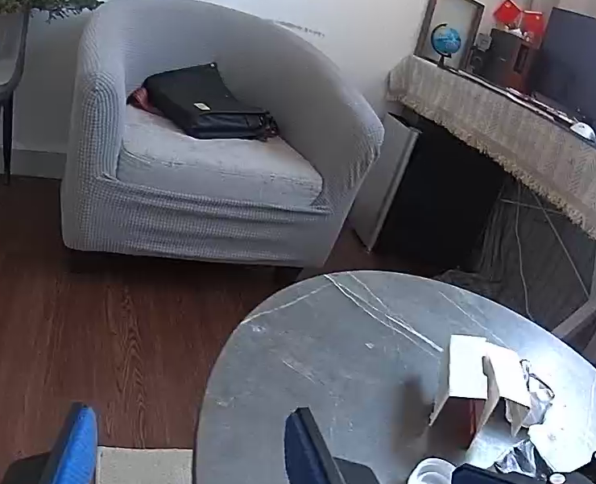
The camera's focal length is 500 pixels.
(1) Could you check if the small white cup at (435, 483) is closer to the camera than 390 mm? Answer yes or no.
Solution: Yes
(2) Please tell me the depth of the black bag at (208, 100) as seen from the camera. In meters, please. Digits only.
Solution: 1.249
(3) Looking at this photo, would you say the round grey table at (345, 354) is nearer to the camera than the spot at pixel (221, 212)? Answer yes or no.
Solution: Yes
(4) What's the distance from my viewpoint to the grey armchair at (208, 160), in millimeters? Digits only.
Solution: 1041
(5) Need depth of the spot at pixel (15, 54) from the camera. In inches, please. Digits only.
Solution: 45.0
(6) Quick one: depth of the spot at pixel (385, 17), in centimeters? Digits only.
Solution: 161.0
